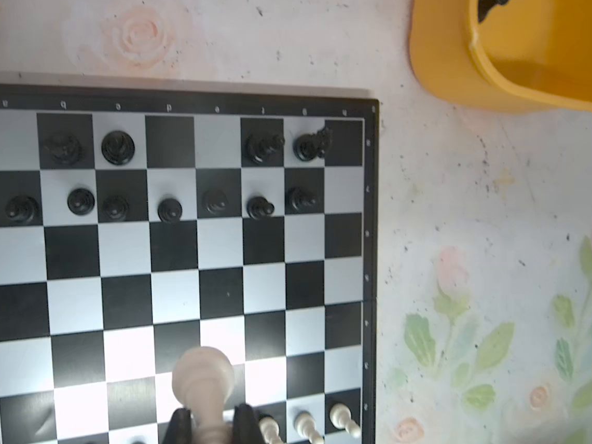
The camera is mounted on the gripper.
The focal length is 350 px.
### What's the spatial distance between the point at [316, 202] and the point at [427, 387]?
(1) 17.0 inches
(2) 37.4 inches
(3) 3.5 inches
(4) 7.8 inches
4

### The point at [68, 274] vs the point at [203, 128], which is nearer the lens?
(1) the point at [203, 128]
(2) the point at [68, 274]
2

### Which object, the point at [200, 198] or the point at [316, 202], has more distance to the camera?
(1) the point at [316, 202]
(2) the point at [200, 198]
1

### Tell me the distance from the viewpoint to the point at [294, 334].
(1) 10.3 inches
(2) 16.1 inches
1

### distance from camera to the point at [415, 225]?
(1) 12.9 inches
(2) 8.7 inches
1

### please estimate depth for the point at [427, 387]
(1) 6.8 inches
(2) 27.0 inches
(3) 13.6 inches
3

